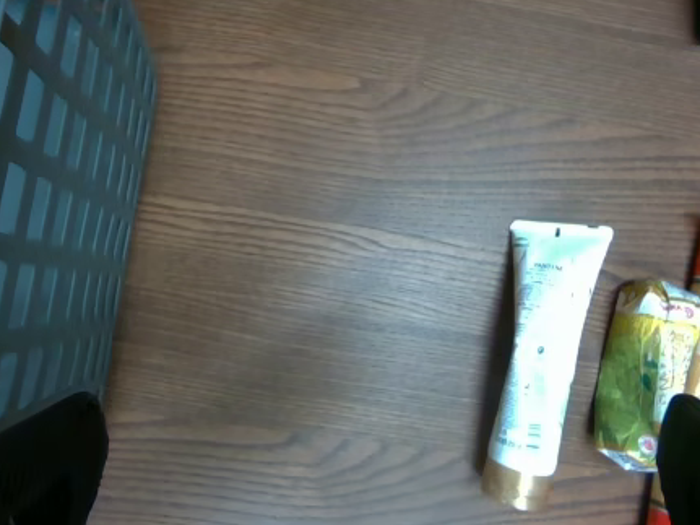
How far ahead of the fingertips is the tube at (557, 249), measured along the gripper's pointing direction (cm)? 28.2 cm.
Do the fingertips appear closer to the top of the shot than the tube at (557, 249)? No.
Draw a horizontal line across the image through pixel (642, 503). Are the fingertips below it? No.
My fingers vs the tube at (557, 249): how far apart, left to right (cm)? 13.8 cm right.
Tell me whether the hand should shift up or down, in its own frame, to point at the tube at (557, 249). Down.
